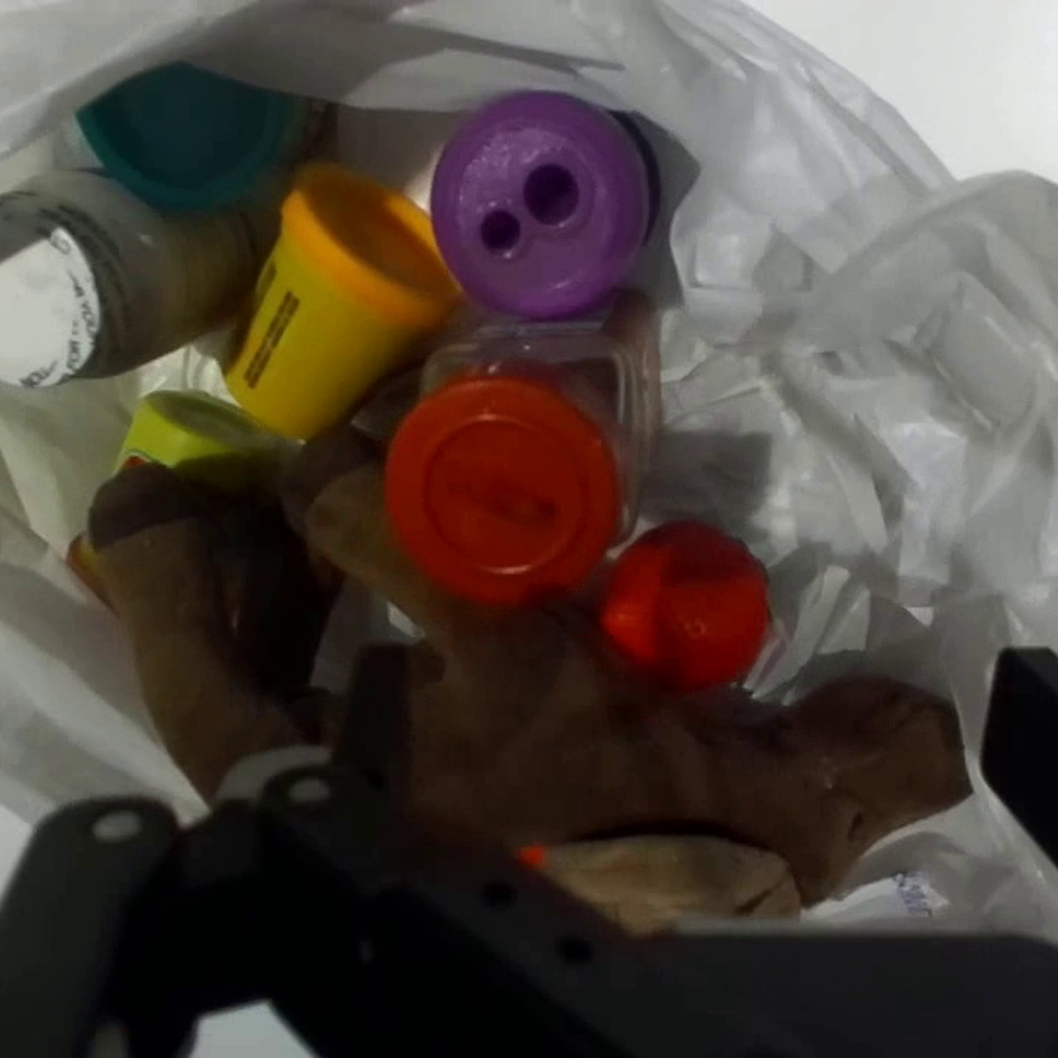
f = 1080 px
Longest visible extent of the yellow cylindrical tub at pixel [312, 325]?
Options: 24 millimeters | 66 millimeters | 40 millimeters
66 millimeters
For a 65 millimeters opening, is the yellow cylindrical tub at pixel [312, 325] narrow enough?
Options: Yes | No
Yes
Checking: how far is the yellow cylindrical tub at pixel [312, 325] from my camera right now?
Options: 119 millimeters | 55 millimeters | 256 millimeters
256 millimeters
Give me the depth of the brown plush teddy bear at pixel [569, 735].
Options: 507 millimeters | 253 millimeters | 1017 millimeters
253 millimeters
